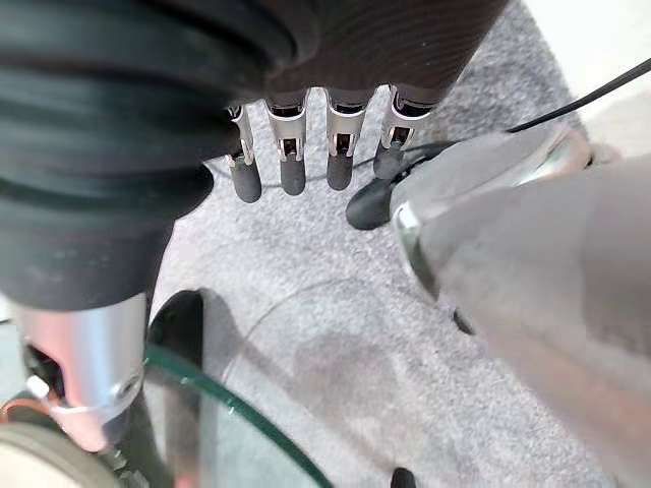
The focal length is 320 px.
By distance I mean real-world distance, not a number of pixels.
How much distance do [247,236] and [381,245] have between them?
0.831 feet

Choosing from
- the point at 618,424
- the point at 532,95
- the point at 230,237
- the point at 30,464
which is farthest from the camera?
the point at 230,237

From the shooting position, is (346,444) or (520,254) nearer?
(520,254)

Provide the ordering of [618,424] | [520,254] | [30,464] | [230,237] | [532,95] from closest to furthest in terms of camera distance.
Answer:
1. [618,424]
2. [520,254]
3. [30,464]
4. [532,95]
5. [230,237]

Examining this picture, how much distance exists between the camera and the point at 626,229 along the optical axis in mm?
88

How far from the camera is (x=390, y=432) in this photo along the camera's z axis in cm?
70.1

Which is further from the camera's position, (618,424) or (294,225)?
(294,225)

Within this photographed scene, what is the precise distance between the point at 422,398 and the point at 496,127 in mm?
511

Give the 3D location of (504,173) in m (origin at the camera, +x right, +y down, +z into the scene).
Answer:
(0.098, -0.044, 0.164)

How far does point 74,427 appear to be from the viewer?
6.8cm

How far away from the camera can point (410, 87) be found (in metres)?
0.088

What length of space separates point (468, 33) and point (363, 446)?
817 millimetres

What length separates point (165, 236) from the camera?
6.1cm

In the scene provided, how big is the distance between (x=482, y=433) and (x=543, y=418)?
115 mm

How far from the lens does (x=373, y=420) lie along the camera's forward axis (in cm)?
70.0

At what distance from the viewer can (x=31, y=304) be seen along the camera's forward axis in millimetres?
48

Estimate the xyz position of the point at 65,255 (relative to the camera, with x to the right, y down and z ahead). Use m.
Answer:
(-0.034, -0.001, 0.045)

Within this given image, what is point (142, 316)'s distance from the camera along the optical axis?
0.215 feet

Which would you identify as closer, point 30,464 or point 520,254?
point 520,254

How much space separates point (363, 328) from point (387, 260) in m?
0.149

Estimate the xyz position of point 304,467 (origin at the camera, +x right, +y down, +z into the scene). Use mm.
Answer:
(-4, 158, 247)

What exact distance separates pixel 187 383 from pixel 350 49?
0.243m

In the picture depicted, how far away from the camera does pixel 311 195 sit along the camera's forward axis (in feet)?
1.869
